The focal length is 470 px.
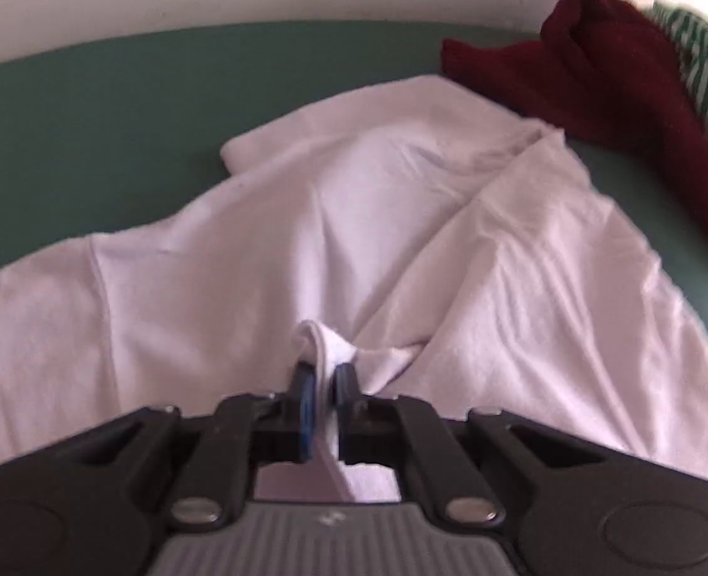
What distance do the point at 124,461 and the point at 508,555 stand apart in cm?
6.5

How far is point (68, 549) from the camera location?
4.9 centimetres

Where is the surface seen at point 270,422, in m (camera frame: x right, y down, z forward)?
(-0.018, 0.030, 0.099)

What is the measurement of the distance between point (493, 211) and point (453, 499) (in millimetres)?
183

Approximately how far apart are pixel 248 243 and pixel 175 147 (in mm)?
102

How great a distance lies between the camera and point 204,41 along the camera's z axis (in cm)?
32.9

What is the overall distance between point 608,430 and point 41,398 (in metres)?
0.240

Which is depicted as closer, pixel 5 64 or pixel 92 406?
pixel 92 406

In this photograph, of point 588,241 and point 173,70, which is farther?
point 173,70

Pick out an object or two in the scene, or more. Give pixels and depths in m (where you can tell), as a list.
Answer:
- green-sheeted bed (70, 106): 0.265 m
- dark red garment (636, 93): 0.298 m
- rumpled white cotton garment (385, 219)

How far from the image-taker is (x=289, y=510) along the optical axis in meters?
0.065

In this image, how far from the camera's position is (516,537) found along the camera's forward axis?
0.059 m

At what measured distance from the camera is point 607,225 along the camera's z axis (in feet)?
0.798

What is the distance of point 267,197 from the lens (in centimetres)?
21.4

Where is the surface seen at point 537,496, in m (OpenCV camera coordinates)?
(0.030, 0.034, 0.066)

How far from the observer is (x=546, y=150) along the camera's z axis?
0.269m

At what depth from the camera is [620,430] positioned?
0.176 m

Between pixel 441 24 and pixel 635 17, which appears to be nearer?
pixel 635 17
